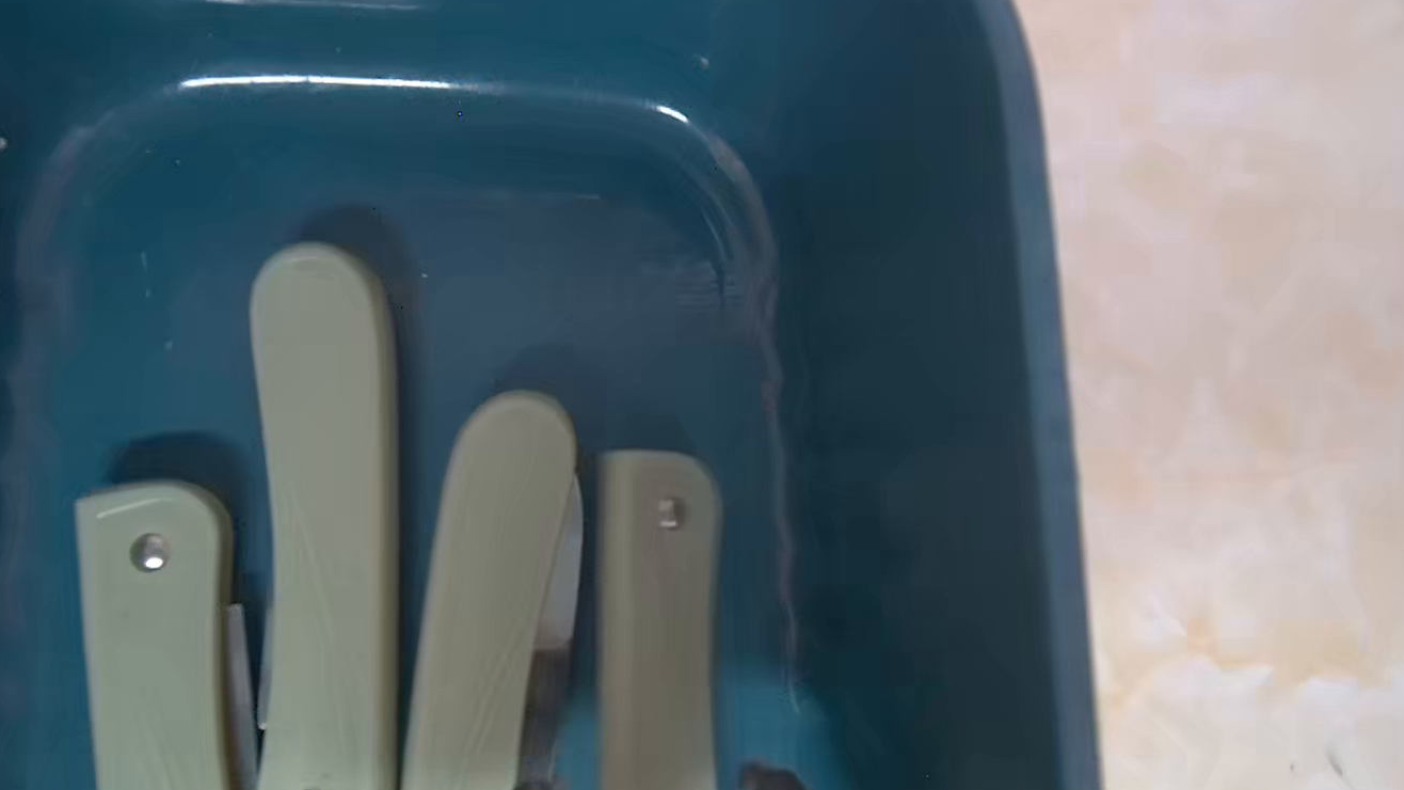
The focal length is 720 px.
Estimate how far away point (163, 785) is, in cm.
11.4
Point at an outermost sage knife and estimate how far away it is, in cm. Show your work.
Pixel: (659, 596)
Endpoints: (600, 767), (716, 762)
Size in the image = sqrt((716 - 600)**2 + (767 - 762)**2) = 116 px
Physical size ~ 2.1 cm
Depth = focal length * physical size / size in the image = 720 * 2.1 / 116 = 13.0 cm
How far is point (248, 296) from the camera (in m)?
0.131
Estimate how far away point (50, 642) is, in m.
0.121
